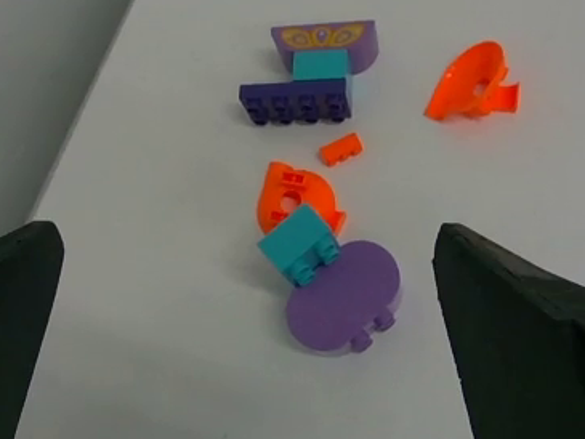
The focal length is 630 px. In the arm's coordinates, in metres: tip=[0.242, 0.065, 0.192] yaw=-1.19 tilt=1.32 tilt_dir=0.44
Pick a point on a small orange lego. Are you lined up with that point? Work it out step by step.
Small orange lego: at (348, 146)
Going straight down, the gripper lands at: (345, 346)
Gap right in the picture: about 0.004 m
Gap up in the picture: about 0.119 m
Picture right, in the arm's axes = (cos(yaw), sin(yaw)) = (cos(-1.19), sin(-1.19)) = (0.372, -0.928)
Picture up, in the arm's axes = (-sin(yaw), cos(yaw)) = (0.928, 0.372)
Move = gap right * picture right + gap up * picture up = 0.004 * (0.372, -0.928) + 0.119 * (0.928, 0.372) = (0.112, 0.041) m
New position = tip + move = (0.242, 0.065) + (0.112, 0.041) = (0.354, 0.106) m
Distance to move = sqrt(0.112^2 + 0.041^2) = 0.119 m
Lined up (within 0.02 m)? 0.119 >= 0.02, so no
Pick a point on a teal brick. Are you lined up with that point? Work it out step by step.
Teal brick: at (322, 63)
Going straight down, the gripper lands at: (345, 346)
Gap right in the picture: about -0.005 m
Gap up in the picture: about 0.162 m
Picture right, in the arm's axes = (cos(yaw), sin(yaw)) = (cos(-1.19), sin(-1.19)) = (0.372, -0.928)
Picture up, in the arm's axes = (-sin(yaw), cos(yaw)) = (0.928, 0.372)
Move = gap right * picture right + gap up * picture up = -0.005 * (0.372, -0.928) + 0.162 * (0.928, 0.372) = (0.148, 0.065) m
New position = tip + move = (0.242, 0.065) + (0.148, 0.065) = (0.390, 0.130) m
Distance to move = sqrt(0.148^2 + 0.065^2) = 0.162 m
Lined up (within 0.02 m)? 0.162 >= 0.02, so no
